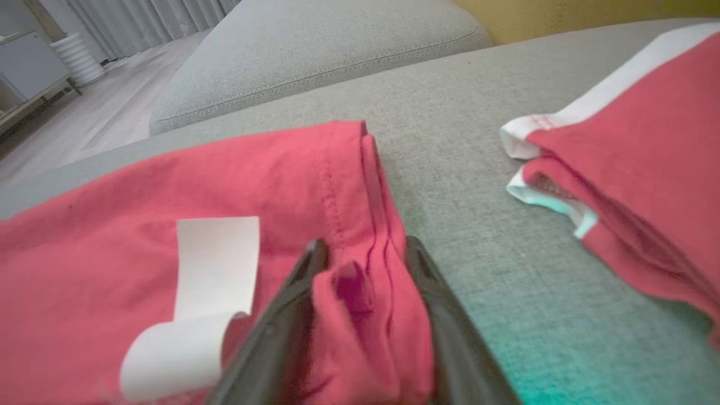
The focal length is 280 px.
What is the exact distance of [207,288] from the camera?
0.313ft

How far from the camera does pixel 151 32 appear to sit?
9.006 ft

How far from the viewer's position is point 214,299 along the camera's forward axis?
0.308 ft

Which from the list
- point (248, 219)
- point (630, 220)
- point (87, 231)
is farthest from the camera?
point (87, 231)

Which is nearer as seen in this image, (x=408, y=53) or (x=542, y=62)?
(x=542, y=62)

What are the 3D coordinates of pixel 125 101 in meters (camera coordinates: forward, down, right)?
(1.702, -0.782, -1.490)

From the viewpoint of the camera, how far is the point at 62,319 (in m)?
0.098

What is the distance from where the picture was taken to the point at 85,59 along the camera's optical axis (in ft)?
7.303

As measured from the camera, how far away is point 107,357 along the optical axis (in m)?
0.088

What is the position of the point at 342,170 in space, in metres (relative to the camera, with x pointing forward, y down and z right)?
(0.104, -0.020, -0.007)

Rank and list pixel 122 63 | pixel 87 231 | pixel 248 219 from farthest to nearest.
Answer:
1. pixel 122 63
2. pixel 87 231
3. pixel 248 219

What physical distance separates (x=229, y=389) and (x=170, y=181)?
10.4 centimetres

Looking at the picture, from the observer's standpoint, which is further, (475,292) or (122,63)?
(122,63)

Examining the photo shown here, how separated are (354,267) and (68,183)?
0.872 ft

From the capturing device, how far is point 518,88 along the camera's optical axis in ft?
0.531

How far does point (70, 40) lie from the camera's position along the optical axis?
2.099 meters

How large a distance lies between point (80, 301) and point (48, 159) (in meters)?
1.972

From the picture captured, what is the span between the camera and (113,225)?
0.400ft

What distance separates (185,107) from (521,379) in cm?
48.0

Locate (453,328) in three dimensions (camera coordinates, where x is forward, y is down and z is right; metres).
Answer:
(0.068, 0.026, 0.023)

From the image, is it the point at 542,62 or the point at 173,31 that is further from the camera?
the point at 173,31

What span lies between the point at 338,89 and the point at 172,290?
188mm

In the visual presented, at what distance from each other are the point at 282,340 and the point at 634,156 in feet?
0.391
